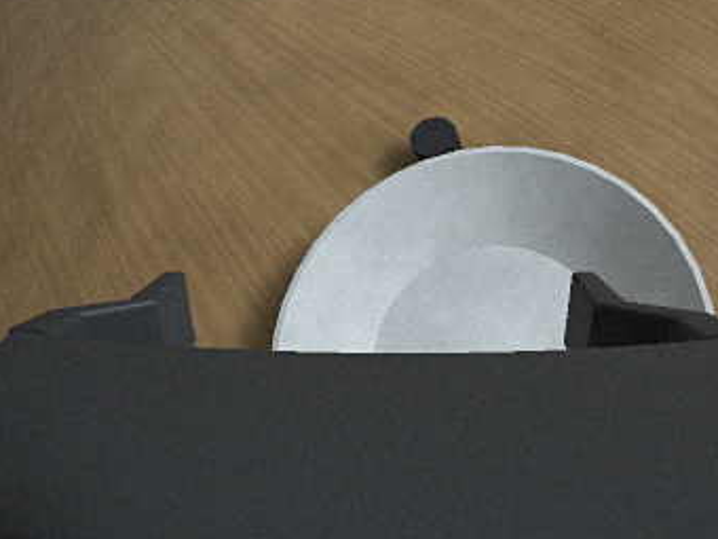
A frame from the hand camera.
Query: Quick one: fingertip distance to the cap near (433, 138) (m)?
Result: 0.130
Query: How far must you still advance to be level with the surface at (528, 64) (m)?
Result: 0.159
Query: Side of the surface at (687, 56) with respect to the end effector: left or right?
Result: right
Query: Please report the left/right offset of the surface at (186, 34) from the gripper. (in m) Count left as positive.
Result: +0.178
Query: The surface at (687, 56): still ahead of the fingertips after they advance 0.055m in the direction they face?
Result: Yes.
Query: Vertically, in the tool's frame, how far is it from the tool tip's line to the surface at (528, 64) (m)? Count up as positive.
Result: +0.072
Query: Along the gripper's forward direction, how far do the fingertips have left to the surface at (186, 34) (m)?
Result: 0.293
